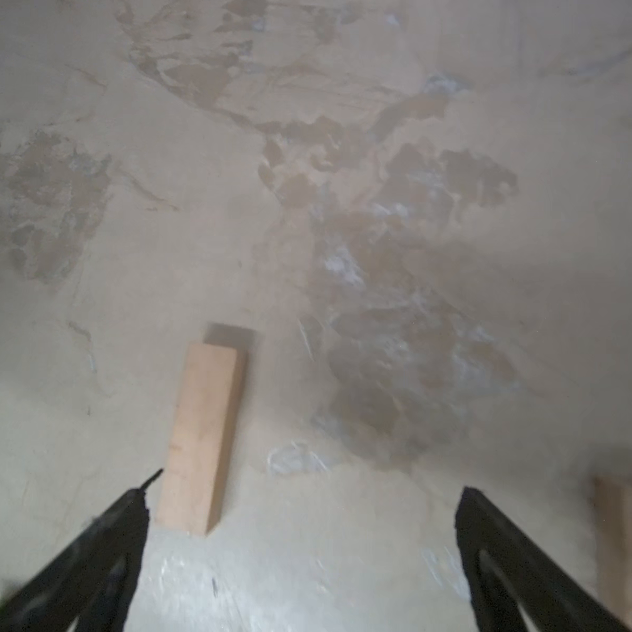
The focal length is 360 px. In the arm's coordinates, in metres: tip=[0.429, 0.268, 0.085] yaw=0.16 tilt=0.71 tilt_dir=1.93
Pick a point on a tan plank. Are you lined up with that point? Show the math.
Tan plank: at (200, 437)
Going straight down, the gripper lands at: (324, 468)
Error right in the picture ≈ -0.053 m
Error up in the picture ≈ 0.014 m
Picture right, in the arm's axes = (cos(yaw), sin(yaw)) = (cos(0.16), sin(0.16)) = (0.987, 0.159)
Picture up, in the arm's axes = (-sin(yaw), cos(yaw)) = (-0.159, 0.987)
Move = error right · picture right + error up · picture up = -0.053 · (0.987, 0.159) + 0.014 · (-0.159, 0.987) = (-0.055, 0.005) m
New position = tip + move = (0.429, 0.268) + (-0.055, 0.005) = (0.374, 0.273) m
Length of the move = √((-0.055)² + 0.005²) = 0.055 m
Lined up (within 0.02 m)? 0.055 ≥ 0.02, so no
